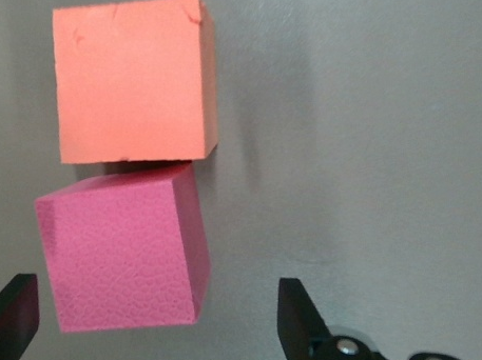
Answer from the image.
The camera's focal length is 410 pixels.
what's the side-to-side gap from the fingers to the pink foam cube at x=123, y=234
Around 1.4 centimeters to the left.
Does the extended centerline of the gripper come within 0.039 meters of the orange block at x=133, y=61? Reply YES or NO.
NO
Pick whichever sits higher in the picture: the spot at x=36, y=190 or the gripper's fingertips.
The spot at x=36, y=190 is higher in the picture.
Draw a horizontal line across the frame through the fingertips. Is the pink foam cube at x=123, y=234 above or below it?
In the frame, the pink foam cube at x=123, y=234 is above the fingertips.
